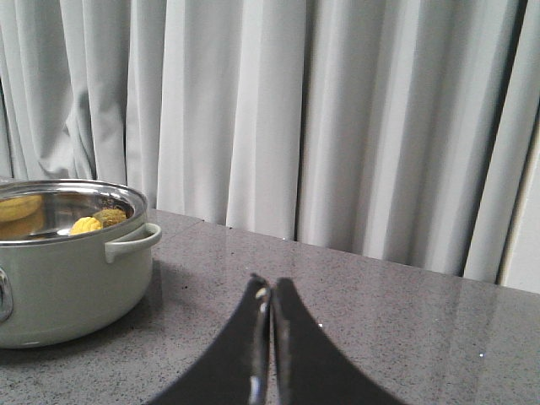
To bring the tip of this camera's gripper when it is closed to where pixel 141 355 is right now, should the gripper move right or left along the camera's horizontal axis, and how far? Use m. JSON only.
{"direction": "left", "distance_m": 0.147}

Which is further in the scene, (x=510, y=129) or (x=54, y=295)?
(x=510, y=129)

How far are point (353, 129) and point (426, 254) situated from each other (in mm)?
260

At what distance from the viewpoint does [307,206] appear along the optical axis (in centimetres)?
79.6

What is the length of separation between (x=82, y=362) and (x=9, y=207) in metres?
0.263

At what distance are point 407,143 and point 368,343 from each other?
343 mm

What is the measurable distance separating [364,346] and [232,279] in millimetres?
228

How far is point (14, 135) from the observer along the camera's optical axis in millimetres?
1040

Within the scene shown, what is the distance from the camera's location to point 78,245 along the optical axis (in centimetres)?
43.3

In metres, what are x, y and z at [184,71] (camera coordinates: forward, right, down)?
(0.794, -0.170, -0.234)

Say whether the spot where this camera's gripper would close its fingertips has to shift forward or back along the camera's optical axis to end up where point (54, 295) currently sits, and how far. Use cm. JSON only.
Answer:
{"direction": "forward", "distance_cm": 31.5}

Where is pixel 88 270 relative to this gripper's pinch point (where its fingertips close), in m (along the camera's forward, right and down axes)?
(0.328, -0.199, 0.050)

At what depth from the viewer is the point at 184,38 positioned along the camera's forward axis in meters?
0.776

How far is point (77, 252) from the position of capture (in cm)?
43.3

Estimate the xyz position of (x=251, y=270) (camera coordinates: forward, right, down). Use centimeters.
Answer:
(67.9, -3.5, 12.6)

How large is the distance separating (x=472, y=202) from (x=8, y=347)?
2.207 ft

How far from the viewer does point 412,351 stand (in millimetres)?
505

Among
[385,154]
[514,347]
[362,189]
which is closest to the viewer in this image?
[514,347]

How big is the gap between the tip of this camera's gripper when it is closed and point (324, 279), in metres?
0.563

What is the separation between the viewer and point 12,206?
1.906 ft

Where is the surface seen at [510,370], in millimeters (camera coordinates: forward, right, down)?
(482, 274, 205)

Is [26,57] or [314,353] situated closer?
[314,353]

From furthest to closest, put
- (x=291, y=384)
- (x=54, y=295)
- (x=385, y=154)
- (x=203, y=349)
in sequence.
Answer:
(x=385, y=154) → (x=203, y=349) → (x=54, y=295) → (x=291, y=384)

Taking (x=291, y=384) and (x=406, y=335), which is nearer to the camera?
(x=291, y=384)

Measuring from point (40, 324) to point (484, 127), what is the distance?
65.3 cm

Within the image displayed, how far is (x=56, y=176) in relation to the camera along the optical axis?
3.320ft

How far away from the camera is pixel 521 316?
0.596 m
